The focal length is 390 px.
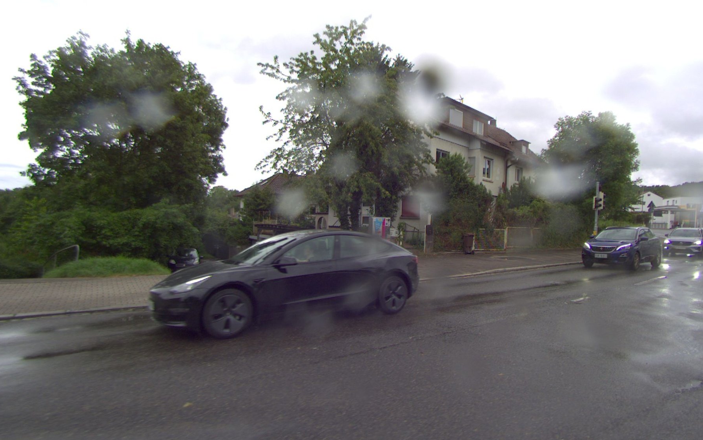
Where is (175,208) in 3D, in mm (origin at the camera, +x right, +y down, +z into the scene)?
(-8272, -496, 18503)

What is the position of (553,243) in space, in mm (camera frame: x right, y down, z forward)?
(11852, 1319, 22242)

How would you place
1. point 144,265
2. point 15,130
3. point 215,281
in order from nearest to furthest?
point 215,281, point 144,265, point 15,130

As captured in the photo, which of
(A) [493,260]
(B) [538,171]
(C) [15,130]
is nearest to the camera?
(A) [493,260]

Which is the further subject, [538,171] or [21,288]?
[538,171]

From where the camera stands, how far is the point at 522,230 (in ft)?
66.8

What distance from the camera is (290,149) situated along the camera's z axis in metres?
19.7

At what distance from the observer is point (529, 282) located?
402 inches

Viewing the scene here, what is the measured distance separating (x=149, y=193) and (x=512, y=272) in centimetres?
2121

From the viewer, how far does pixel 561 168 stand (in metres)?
26.6

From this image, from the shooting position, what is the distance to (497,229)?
1929 centimetres

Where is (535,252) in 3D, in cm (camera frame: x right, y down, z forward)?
(876, 148, 1804)

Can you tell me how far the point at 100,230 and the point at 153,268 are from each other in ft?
29.1

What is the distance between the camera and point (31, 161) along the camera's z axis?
19272mm

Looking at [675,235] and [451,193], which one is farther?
[675,235]

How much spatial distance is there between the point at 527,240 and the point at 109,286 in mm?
19240

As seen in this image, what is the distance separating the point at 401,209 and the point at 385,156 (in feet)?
25.3

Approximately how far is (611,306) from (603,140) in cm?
1959

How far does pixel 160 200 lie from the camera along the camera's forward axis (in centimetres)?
1917

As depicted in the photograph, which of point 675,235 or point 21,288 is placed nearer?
point 21,288

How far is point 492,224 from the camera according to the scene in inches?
757

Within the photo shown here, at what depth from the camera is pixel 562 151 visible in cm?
2398

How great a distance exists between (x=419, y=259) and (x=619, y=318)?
3495mm
